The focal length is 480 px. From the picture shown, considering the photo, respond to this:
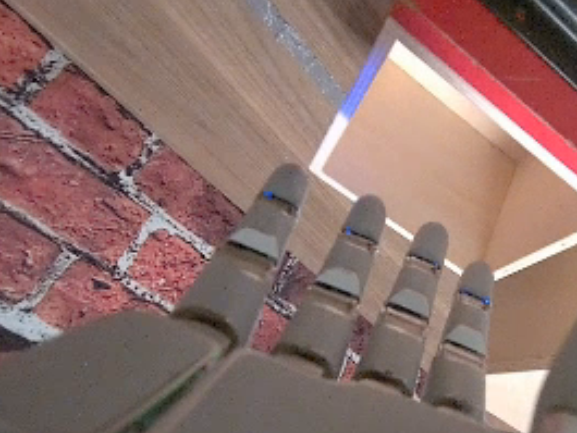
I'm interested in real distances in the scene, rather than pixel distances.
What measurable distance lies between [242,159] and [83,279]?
0.177 meters

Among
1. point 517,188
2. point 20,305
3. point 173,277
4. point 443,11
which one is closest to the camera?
point 443,11

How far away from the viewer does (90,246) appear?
0.531m

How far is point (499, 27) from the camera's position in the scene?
0.528ft

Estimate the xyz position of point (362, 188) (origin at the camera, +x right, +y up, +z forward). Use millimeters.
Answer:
(40, 14, 261)

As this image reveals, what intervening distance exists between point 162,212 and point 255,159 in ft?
0.418

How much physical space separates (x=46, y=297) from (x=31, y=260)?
0.032 m

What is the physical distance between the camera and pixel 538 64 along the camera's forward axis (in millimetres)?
161

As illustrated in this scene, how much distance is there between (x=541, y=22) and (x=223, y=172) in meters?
0.409

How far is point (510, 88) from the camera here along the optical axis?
0.155m

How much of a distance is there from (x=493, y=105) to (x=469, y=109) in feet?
0.429

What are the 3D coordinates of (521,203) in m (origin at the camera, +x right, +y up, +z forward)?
(0.130, 0.008, 0.253)

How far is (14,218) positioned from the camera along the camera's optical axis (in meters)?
0.505

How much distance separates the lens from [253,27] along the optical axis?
349 mm

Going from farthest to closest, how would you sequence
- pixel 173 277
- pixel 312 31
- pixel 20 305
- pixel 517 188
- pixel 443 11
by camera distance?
pixel 173 277
pixel 20 305
pixel 312 31
pixel 517 188
pixel 443 11

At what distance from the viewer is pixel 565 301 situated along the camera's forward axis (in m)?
0.262

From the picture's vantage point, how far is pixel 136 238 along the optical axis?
0.549 m

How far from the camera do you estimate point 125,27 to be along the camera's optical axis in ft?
1.426

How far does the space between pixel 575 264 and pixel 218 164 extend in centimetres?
36.6

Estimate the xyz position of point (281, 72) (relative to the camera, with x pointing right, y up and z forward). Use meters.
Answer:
(0.000, 0.092, 0.369)

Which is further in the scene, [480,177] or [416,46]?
[480,177]

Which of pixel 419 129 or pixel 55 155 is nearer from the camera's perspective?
pixel 419 129

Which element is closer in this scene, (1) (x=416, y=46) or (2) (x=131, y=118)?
(1) (x=416, y=46)
